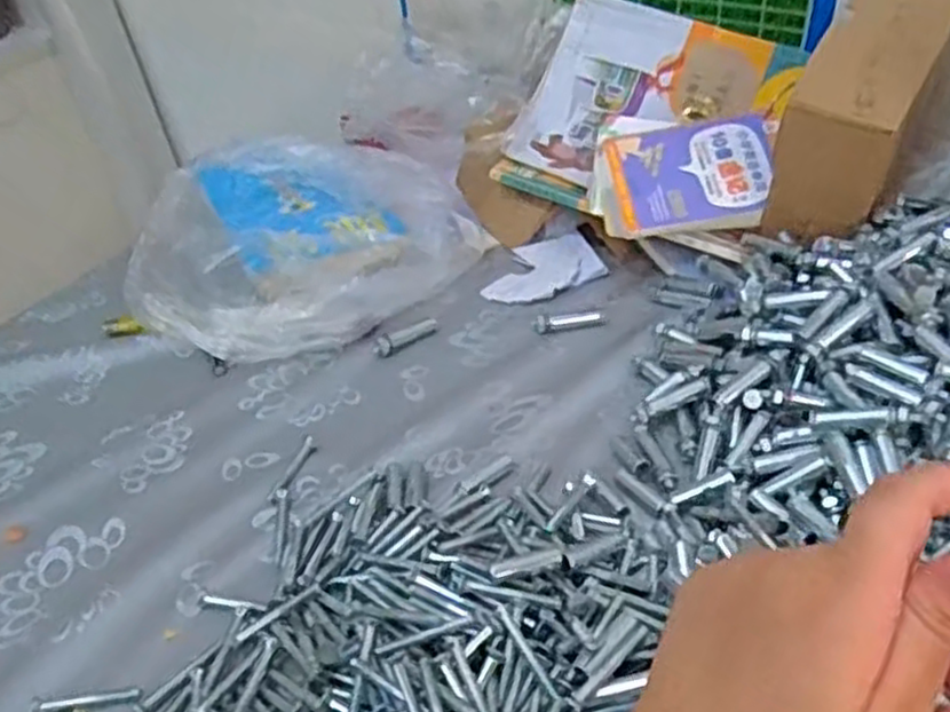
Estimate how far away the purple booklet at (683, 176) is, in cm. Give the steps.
Endpoints: (595, 190), (772, 173)
Physical span ≈ 13.8 cm
Span in the image = √((772 - 595)² + (190 - 173)²) = 178 px
Focal length ≈ 860 px
Distance = focal length × physical span / span in the image = 860 × 13.8 / 178 = 66.7 cm
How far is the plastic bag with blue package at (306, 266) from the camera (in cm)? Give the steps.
Endpoints: (126, 302), (484, 232)
Physical span ≈ 31.2 cm
Span in the image = √((484 - 126)² + (302 - 232)²) = 365 px
Distance = focal length × physical span / span in the image = 860 × 31.2 / 365 = 73.5 cm
